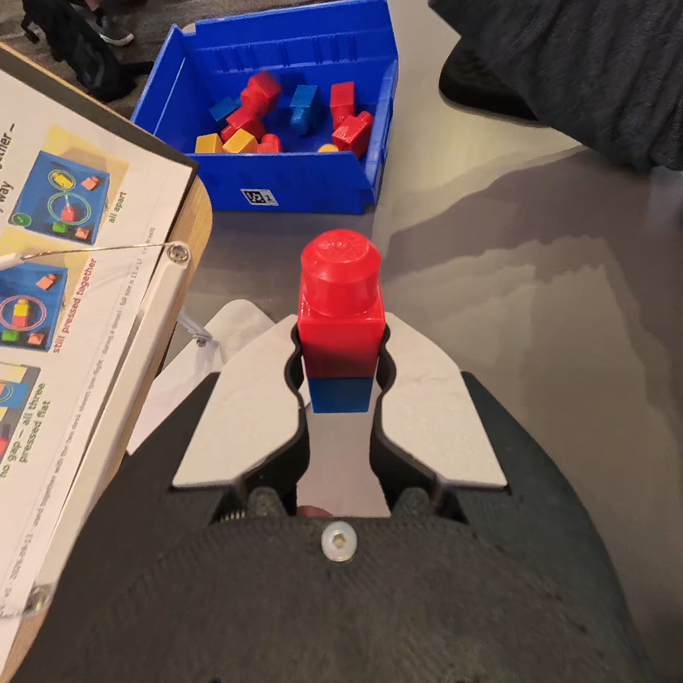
What distance separates the surface at (x=544, y=437) from the camera?
From the look of it, the surface at (x=544, y=437) is 0.271 m from the camera.

What's the depth of the surface at (x=260, y=148) in this frame?
Along the camera's viewing axis, the surface at (x=260, y=148) is 0.384 m out.

Please report the distance between the lens and the surface at (x=80, y=406).
The depth of the surface at (x=80, y=406) is 0.155 m.

